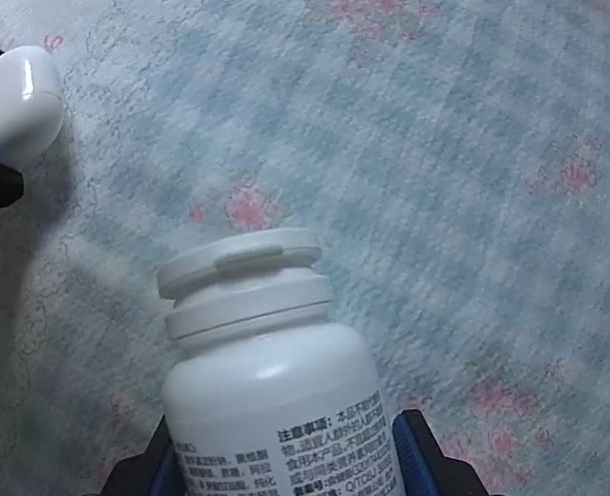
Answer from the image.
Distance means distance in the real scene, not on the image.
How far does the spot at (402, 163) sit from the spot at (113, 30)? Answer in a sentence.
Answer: It's about 0.116 m.
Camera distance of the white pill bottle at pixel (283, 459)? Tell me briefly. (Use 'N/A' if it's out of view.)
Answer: Depth: 0.076 m.
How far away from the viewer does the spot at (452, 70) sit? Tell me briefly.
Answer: Approximately 0.142 m.
